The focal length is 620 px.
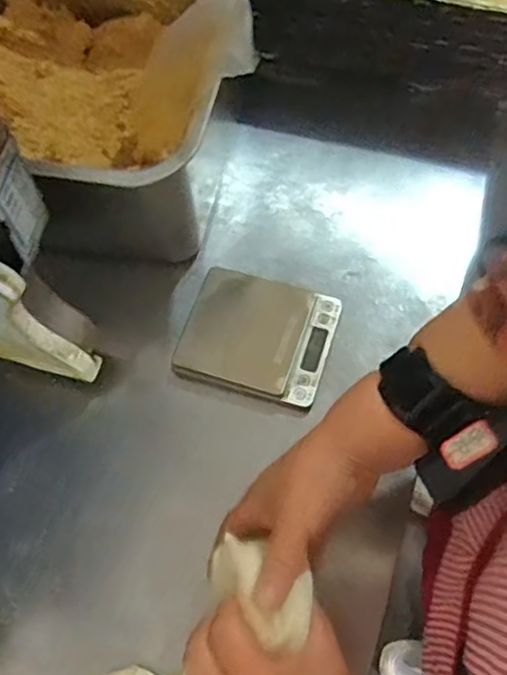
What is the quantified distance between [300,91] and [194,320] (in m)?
0.312

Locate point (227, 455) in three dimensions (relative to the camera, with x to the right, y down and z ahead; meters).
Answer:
(-0.021, 0.098, 0.504)

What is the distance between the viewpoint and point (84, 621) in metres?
0.471

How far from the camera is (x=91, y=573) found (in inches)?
19.12

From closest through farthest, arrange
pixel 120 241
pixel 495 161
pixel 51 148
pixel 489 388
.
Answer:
pixel 489 388 < pixel 51 148 < pixel 120 241 < pixel 495 161

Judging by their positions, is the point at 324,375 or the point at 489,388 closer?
the point at 489,388

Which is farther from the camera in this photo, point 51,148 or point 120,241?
point 120,241

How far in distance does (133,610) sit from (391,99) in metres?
0.557

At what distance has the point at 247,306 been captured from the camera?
1.804 feet

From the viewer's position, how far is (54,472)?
0.508 meters

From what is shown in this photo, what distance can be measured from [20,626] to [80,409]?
17.7 cm

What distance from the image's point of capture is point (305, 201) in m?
0.625

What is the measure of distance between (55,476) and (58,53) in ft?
1.315

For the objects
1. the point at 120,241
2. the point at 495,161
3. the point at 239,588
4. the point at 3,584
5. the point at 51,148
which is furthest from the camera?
the point at 495,161

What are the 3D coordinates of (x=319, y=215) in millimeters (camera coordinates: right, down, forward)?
(66, -120, 620)

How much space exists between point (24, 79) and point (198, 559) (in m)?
0.459

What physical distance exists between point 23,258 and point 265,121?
35.0 cm

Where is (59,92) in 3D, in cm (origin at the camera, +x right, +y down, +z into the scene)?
(-17.9, -22.6, 59.0)

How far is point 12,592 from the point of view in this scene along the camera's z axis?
18.95 inches

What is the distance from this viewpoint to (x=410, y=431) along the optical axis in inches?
14.11

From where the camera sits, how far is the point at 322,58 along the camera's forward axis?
2.136ft

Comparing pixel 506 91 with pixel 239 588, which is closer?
pixel 239 588

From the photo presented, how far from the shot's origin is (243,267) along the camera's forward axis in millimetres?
580
